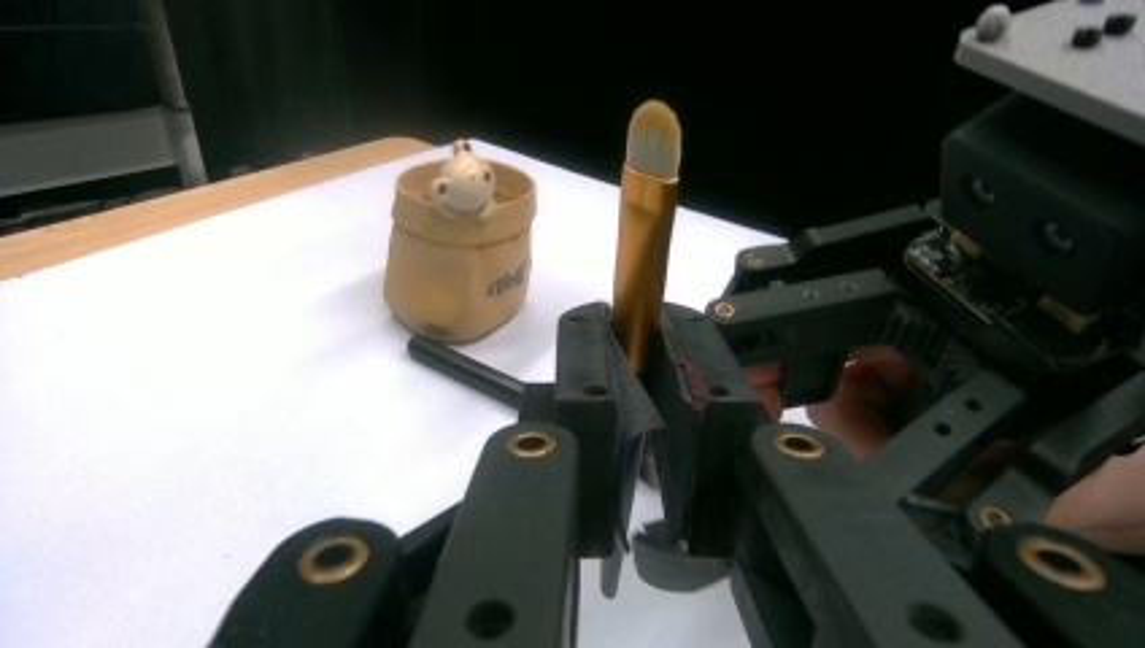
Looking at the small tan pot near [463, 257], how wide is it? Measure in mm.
75 mm

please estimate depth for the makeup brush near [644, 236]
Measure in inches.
3.8 in

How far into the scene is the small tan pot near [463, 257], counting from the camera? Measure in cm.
29.1 cm

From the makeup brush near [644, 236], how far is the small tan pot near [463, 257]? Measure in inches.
8.2 in

